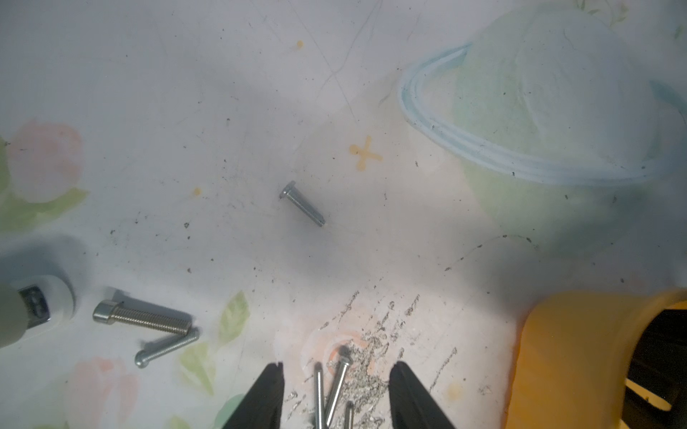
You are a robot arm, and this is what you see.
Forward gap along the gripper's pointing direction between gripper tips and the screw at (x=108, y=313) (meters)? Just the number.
0.036
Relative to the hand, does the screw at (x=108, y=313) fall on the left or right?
left
